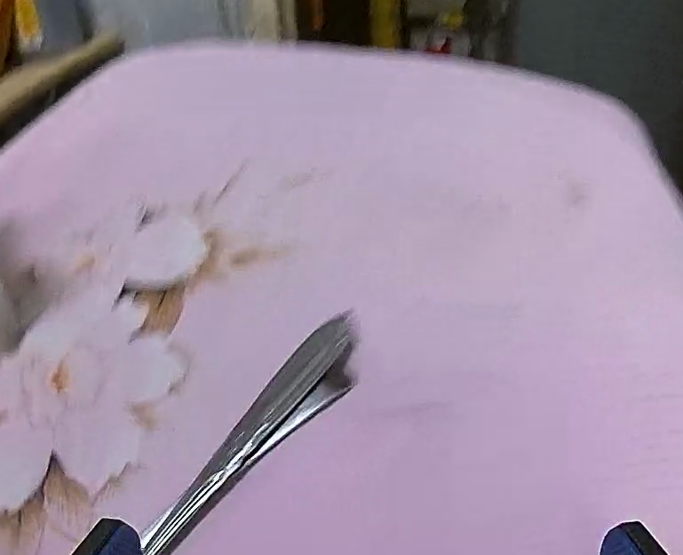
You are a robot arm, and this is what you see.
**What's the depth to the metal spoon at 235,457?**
approx. 0.154m

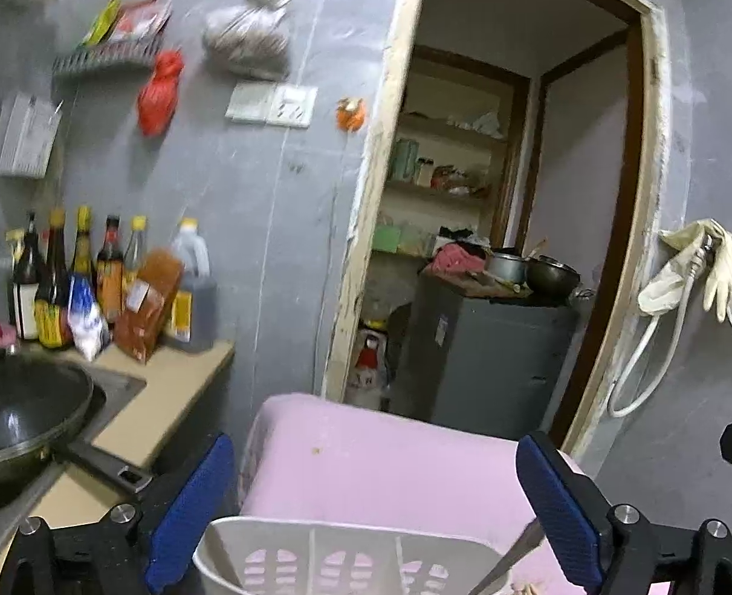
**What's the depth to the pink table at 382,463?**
approx. 0.437m

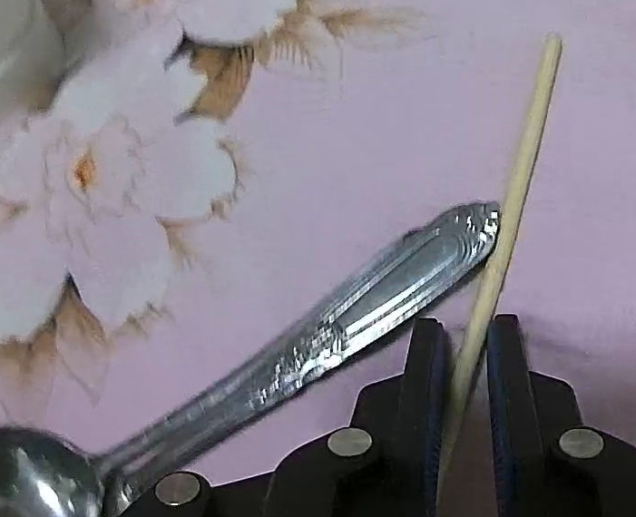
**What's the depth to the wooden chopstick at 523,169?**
approx. 0.133m

